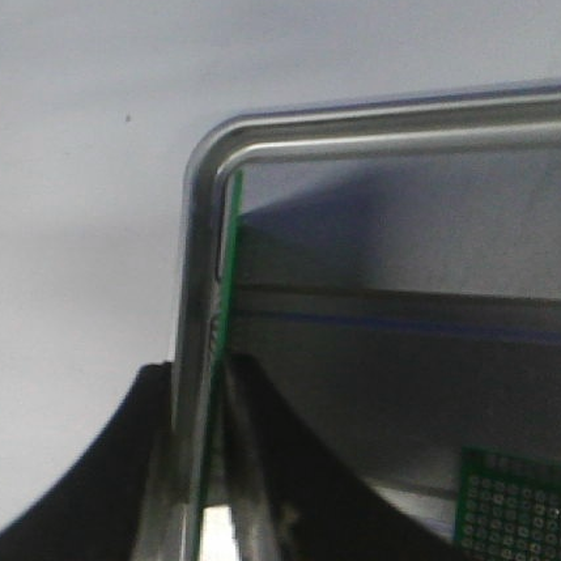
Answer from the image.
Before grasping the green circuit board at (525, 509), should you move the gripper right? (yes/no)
yes
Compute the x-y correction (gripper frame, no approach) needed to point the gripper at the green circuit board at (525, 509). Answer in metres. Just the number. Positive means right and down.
[0.070, 0.032]
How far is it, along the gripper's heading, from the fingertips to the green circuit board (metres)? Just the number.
0.008
